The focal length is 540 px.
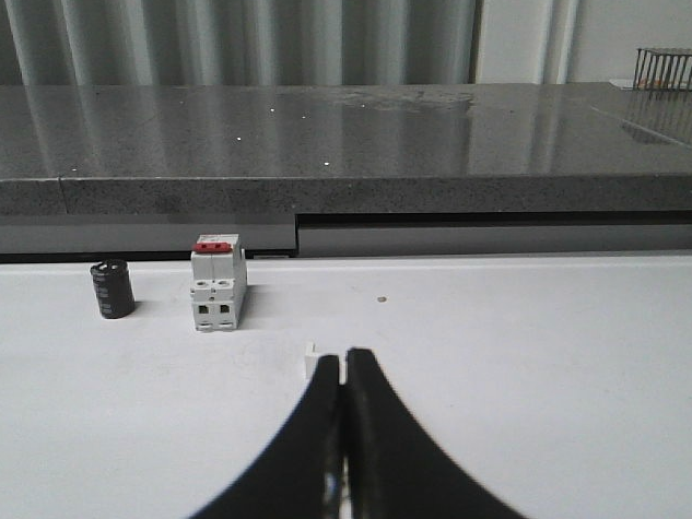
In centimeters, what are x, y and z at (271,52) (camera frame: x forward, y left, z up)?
(97.2, 13.5, 37.5)

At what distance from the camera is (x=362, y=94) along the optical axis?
958 millimetres

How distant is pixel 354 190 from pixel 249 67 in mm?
581

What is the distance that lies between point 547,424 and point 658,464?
0.067 m

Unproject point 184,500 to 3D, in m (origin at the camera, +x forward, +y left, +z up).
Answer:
(0.315, 0.093, -0.139)

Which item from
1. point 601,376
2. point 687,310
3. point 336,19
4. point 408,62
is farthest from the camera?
point 408,62

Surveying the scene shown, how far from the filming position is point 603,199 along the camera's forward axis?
0.557 m

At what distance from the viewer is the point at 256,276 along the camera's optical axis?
557 millimetres

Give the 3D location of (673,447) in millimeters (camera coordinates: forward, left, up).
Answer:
(352, -210, -120)

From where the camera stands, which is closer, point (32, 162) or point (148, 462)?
point (148, 462)

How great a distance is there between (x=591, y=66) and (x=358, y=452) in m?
1.173

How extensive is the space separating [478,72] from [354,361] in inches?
41.28

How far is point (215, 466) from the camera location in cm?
33.9

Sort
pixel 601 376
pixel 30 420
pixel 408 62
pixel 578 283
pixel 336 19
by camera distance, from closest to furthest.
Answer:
pixel 30 420 < pixel 601 376 < pixel 578 283 < pixel 336 19 < pixel 408 62

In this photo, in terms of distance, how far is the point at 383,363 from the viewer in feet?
1.411

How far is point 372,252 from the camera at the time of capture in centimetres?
60.0

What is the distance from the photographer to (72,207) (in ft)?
1.774

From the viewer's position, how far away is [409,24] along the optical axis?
0.970m

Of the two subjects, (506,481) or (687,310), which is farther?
(687,310)

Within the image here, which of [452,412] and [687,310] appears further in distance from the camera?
[687,310]

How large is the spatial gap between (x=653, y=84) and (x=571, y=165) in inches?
24.50

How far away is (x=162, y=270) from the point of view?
57.0 centimetres

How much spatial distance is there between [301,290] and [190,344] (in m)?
0.124
